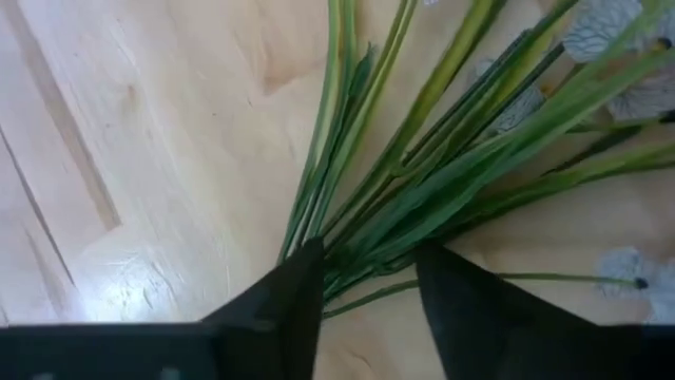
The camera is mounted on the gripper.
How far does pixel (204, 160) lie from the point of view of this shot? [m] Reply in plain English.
The camera sees pixel (204, 160) at a depth of 0.140 metres.

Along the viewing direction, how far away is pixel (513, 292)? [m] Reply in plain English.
Pixel (513, 292) appears at a camera distance of 0.069 metres.

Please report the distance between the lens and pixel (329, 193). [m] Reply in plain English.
The depth at pixel (329, 193) is 0.118 metres.

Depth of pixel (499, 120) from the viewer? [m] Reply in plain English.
Looking through the camera, pixel (499, 120) is about 0.097 metres away.

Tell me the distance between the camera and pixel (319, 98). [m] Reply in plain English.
Pixel (319, 98) is at a depth of 0.122 metres.

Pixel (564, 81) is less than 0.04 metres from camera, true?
No.

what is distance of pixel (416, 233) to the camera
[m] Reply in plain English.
In camera coordinates, pixel (416, 233) has a depth of 0.106 metres.

